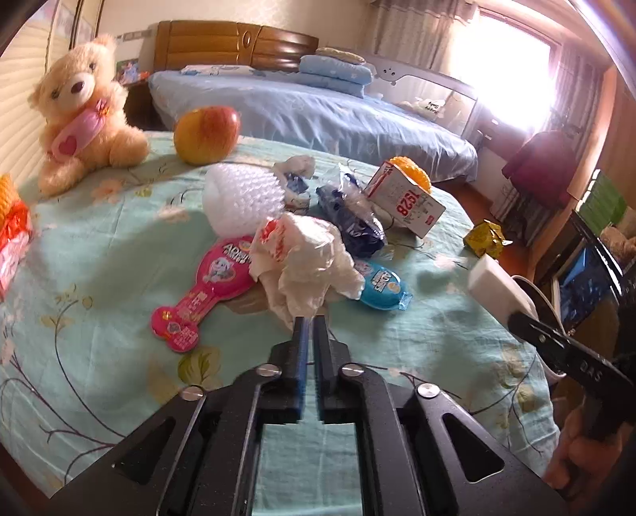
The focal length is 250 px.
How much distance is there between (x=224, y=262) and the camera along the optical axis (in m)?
0.165

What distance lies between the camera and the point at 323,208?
0.237 meters

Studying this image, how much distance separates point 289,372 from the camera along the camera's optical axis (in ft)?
0.254

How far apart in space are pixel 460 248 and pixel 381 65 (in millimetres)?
2311

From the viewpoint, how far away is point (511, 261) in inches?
52.69

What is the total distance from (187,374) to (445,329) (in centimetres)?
19.4

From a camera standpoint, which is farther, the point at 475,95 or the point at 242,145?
the point at 475,95

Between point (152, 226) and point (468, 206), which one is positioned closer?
point (152, 226)

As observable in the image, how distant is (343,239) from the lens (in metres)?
0.207

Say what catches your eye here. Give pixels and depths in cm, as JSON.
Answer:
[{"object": "green floral bedspread", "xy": [119, 258], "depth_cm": 15.8}, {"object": "crumpled white plastic bag", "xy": [306, 262], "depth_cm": 12.7}, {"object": "block", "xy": [497, 286], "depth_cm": 15.0}]

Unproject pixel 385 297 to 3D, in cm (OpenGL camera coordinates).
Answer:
(5.7, -2.6, -16.9)

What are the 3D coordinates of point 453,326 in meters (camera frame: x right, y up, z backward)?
(0.128, -0.057, -0.181)

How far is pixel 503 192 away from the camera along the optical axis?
5.642 ft

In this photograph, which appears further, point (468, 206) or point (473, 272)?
point (468, 206)

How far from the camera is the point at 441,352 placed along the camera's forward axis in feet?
0.524

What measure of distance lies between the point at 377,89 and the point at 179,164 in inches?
90.57

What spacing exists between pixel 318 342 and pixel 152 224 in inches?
7.43

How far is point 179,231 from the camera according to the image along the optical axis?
0.195 m
